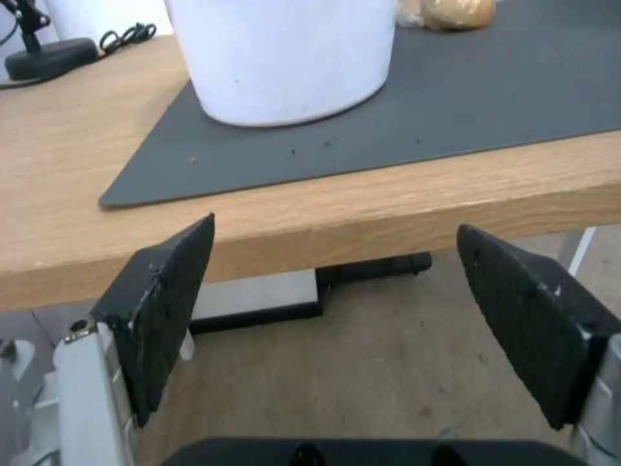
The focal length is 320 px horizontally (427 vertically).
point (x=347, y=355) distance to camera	102.6 cm.
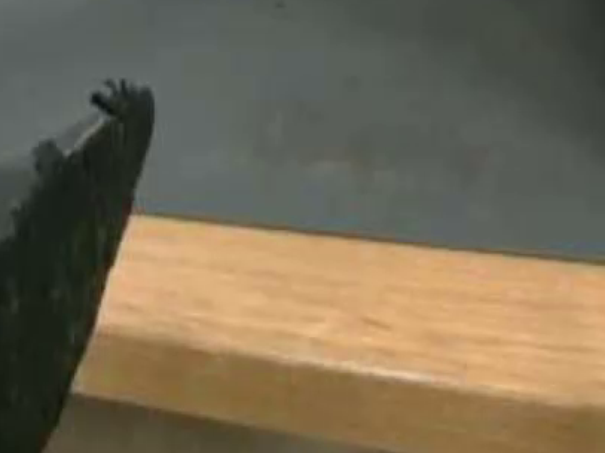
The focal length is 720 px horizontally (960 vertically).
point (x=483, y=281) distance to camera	25.0 cm.
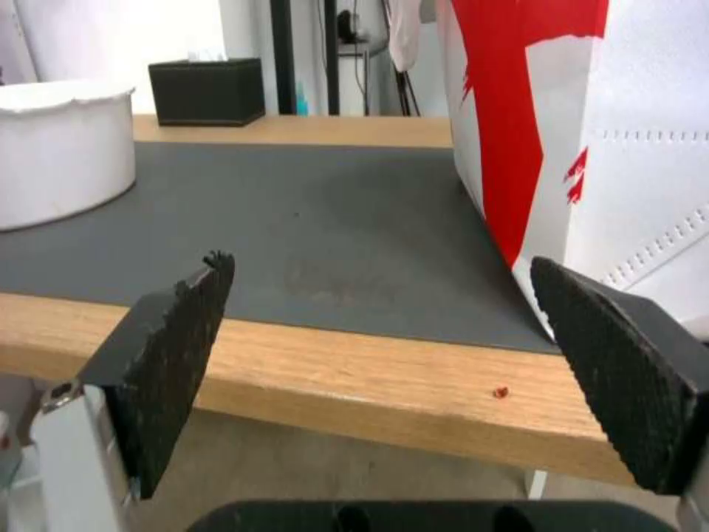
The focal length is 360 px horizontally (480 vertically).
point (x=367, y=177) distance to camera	49.5 cm.
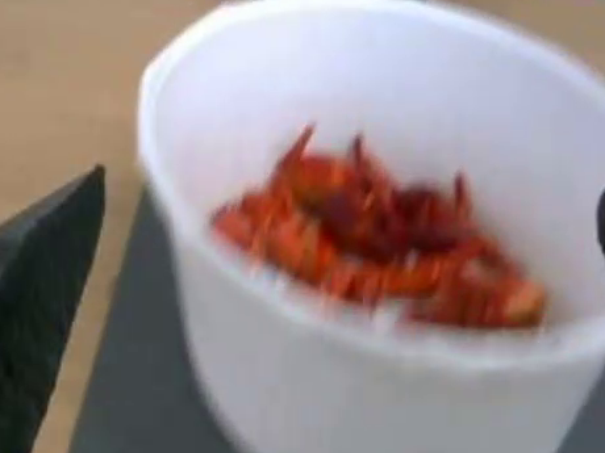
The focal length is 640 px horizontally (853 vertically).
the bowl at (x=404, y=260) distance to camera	33.5 cm.
